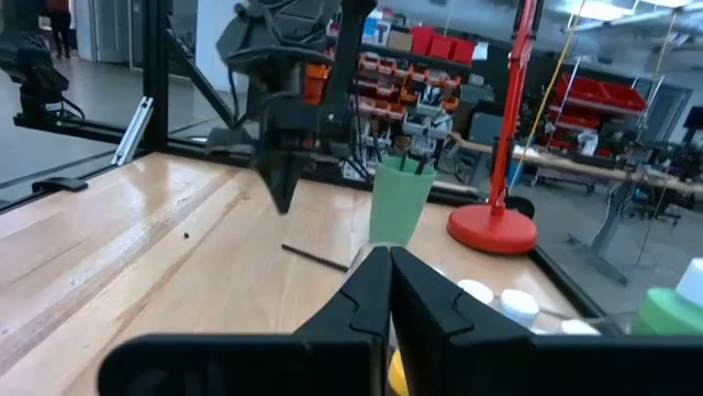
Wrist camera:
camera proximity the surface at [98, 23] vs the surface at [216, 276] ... the surface at [216, 276]
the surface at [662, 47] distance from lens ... 13.6 feet
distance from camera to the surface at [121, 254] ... 1.3 feet
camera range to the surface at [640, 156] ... 8.6 feet
